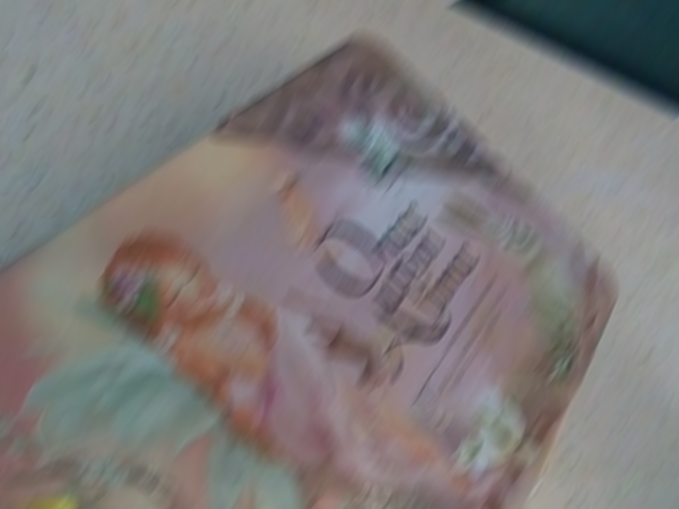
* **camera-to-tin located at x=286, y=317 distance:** 23 centimeters
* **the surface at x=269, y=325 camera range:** 22 centimeters
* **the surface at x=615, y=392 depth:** 41 centimeters
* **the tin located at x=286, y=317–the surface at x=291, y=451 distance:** 5 centimeters
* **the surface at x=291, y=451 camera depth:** 20 centimeters
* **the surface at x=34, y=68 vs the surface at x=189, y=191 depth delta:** 10 centimeters
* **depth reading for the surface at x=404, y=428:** 22 centimeters
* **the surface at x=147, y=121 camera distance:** 35 centimeters
